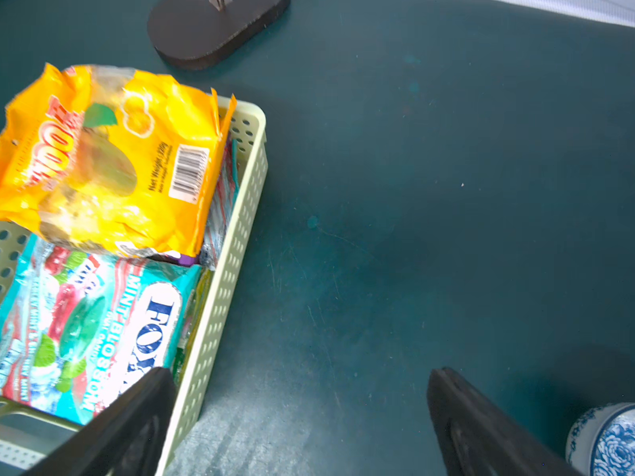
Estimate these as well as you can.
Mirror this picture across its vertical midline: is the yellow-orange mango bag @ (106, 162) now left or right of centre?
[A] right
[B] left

[A] right

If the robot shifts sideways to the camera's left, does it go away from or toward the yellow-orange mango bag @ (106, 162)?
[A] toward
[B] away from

[A] toward

